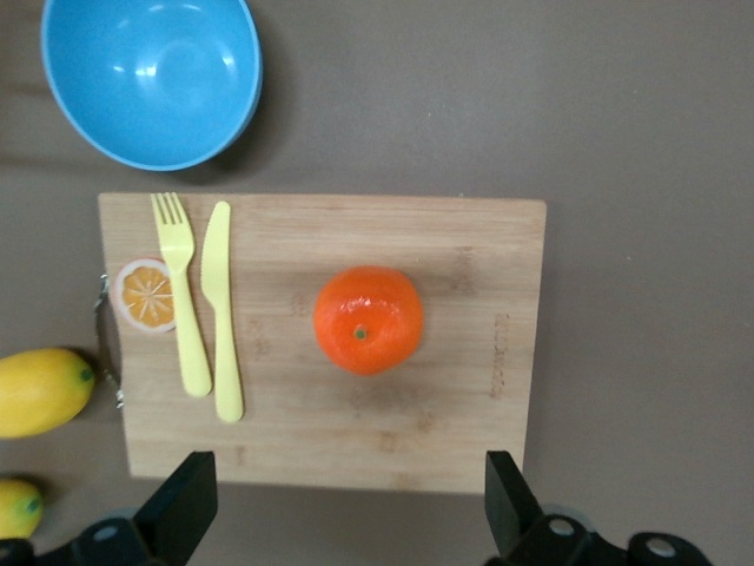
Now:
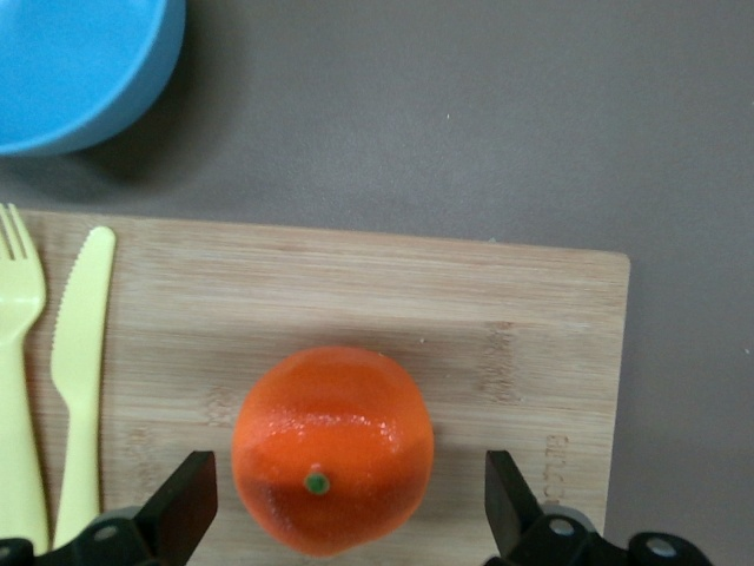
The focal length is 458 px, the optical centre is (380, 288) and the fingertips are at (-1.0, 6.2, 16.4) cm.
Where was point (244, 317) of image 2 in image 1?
[310, 251]
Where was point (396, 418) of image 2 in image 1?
[399, 301]
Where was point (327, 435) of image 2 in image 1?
[363, 310]
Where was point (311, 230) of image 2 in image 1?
[346, 196]
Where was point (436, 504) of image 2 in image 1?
[430, 356]
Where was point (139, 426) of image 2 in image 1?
[254, 317]
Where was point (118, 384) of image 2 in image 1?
[240, 294]
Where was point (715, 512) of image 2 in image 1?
[603, 359]
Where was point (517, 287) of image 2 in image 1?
[475, 224]
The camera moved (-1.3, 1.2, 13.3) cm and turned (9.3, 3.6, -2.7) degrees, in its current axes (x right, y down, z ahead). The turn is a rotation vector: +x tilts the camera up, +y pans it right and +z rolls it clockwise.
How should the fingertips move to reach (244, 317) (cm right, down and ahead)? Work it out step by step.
Same point in image 1: (310, 251)
Lens distortion: small
Without the rotation = (310, 251) rotated by (-9.3, -3.6, 2.7) degrees = (280, 322)
Parallax in x = 280 - 244 = 36 px
Pixels from centre = 280 - 380 = -100 px
Depth = (focal length · move right - pixels from centre · move ahead) / parallax = (458 · (-1.3) - (-100) · 13.3) / 36 = (-595.4 - (-1330)) / 36 = 734.6 / 36 = 20.4 cm
Right of the camera = (x - centre x) · depth / focal length = (244 - 380) · 20.4 / 458 = -6.1 cm
Down from the camera = (y - centre y) · depth / focal length = (317 - 288) · 20.4 / 458 = 1.3 cm
Offset = (right, down, depth) - fingertips = (-6.1, 1.3, 20.4) - (-1.0, 6.2, 16.4) = (-5.1, -4.9, 4.0) cm
Would closing now pinch that exact spot? no
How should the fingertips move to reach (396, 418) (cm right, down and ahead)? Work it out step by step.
Same point in image 1: (399, 301)
Lens distortion: small
Without the rotation = (399, 301) rotated by (-9.3, -3.6, 2.7) degrees = (368, 377)
Parallax in y = 377 - 418 = -41 px
Pixels from centre = 377 - 288 = 89 px
Depth = (focal length · move down - pixels from centre · move ahead) / parallax = (458 · 1.2 - 89 · 13.3) / (-41) = (549.6 - 1183.7) / (-41) = -634.1 / (-41) = 15.5 cm
Right of the camera = (x - centre x) · depth / focal length = (396 - 380) · 15.5 / 458 = 0.5 cm
Down from the camera = (y - centre y) · depth / focal length = (418 - 288) · 15.5 / 458 = 4.4 cm
Offset = (right, down, depth) - fingertips = (0.5, 4.4, 15.5) - (-1.0, 6.2, 16.4) = (1.5, -1.8, -0.9) cm
Would closing now pinch that exact spot? no
